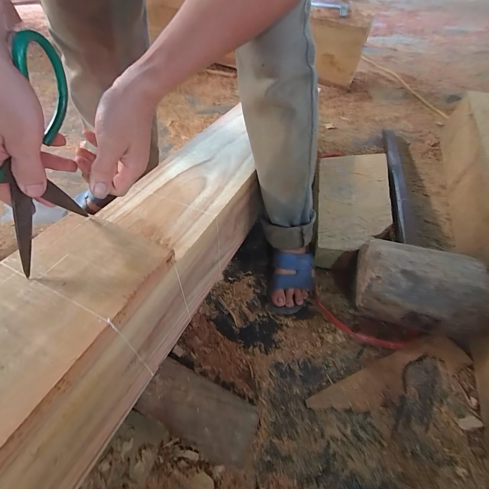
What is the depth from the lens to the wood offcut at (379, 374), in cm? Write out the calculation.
Edges: (312, 409), (456, 346)
Actual size across the view ~ 29.6 cm
Apparent size = sqrt((456 - 312)**2 + (409 - 346)**2) = 157 px
Focal length ~ 270 px
Distance from the camera = focal length * actual size / apparent size = 270 * 29.6 / 157 = 50.9 cm
